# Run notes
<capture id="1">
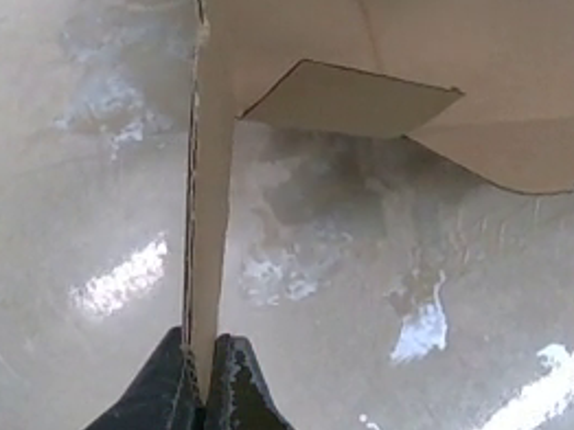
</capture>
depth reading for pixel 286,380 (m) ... 0.283
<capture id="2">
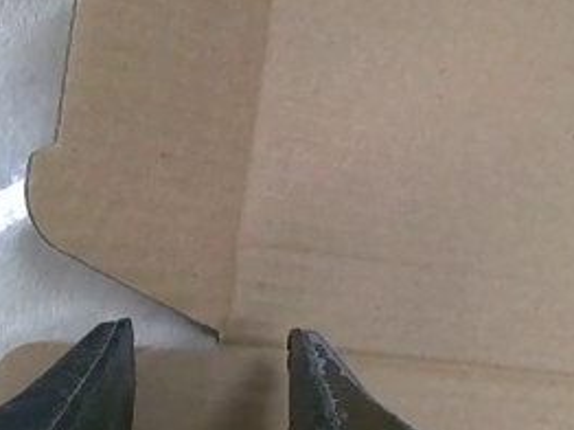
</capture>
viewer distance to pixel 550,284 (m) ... 0.179
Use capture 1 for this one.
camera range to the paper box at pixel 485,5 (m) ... 0.299
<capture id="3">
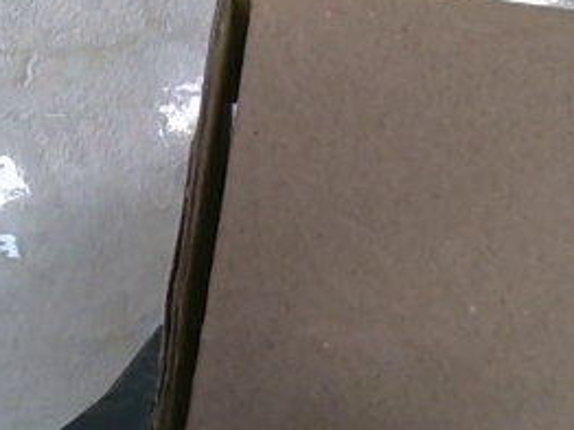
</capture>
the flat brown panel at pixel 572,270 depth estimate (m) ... 0.077
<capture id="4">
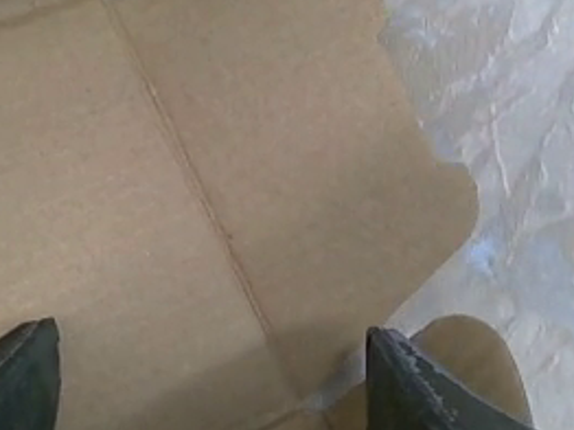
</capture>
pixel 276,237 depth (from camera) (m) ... 0.162
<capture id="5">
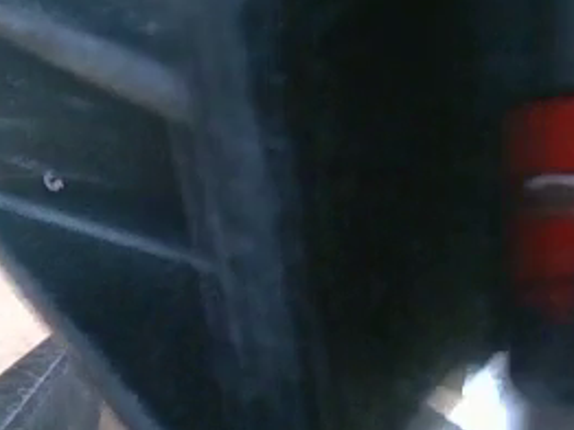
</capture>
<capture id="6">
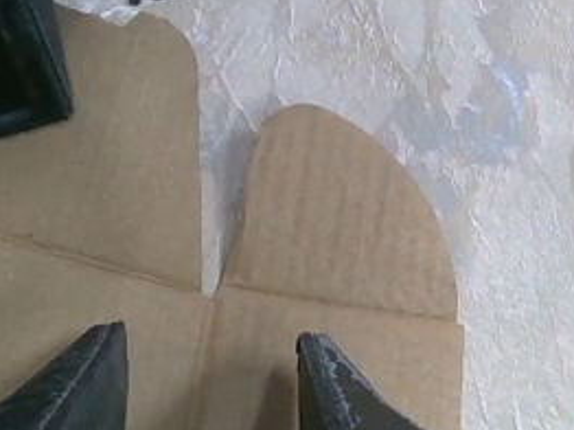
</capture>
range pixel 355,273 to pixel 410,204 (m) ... 0.022
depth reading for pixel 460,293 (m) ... 0.190
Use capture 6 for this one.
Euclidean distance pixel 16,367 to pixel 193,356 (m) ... 0.032
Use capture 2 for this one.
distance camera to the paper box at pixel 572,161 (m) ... 0.183
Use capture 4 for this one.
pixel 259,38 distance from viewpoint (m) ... 0.170
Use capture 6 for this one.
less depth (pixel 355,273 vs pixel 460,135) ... pixel 355,273
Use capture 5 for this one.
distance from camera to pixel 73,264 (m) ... 0.064
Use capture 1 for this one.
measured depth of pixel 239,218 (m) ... 0.292
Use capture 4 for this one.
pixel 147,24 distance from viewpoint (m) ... 0.167
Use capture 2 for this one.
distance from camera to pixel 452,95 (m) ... 0.175
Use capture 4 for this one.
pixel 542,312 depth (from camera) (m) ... 0.182
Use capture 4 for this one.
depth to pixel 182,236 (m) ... 0.159
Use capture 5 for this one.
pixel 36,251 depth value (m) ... 0.067
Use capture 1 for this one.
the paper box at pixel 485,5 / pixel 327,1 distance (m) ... 0.056
